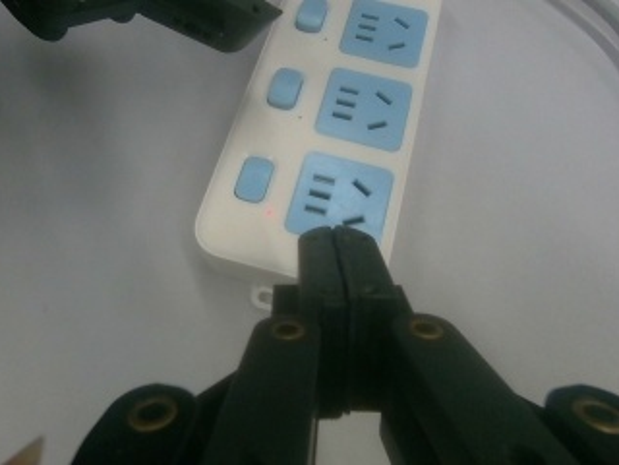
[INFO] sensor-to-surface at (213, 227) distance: 14.8 centimetres.
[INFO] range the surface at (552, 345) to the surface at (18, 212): 22.8 centimetres.
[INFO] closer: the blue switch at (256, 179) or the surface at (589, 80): The blue switch at (256, 179).
